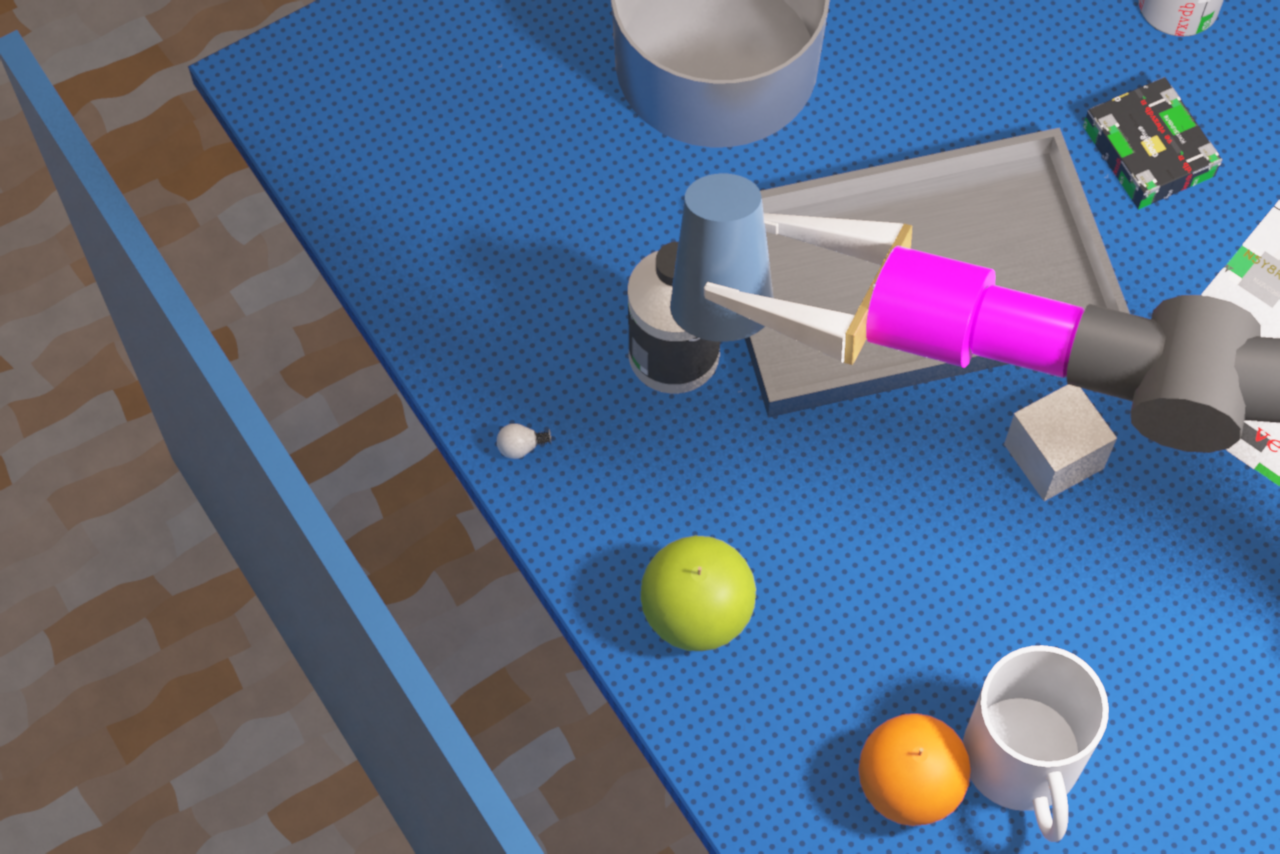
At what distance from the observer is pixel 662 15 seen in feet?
6.334

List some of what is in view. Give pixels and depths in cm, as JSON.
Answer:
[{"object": "bottle", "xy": [657, 333], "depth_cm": 170.5}, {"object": "cup", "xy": [720, 256], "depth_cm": 142.2}]

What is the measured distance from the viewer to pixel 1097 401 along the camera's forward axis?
1785 mm

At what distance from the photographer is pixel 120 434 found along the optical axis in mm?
2466

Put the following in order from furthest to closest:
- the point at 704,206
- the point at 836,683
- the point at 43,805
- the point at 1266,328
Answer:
the point at 43,805
the point at 1266,328
the point at 836,683
the point at 704,206

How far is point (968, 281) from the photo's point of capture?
1.392 metres

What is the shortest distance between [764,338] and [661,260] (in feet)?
0.534

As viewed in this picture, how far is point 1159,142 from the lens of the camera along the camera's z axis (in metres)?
1.852

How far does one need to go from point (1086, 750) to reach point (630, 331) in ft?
1.496

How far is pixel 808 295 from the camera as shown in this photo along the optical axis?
1820 mm

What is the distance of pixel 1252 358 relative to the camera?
1.341 metres

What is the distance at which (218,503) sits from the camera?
7.174 feet

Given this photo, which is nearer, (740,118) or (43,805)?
(740,118)

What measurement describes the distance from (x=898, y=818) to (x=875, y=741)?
0.054m

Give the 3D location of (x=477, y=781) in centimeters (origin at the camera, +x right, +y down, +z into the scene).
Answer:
(-10.5, 23.0, 152.7)

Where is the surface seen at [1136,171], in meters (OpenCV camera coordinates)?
(0.387, -0.199, 1.841)

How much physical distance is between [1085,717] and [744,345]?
1.281ft

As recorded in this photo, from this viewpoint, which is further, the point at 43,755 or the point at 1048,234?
the point at 43,755
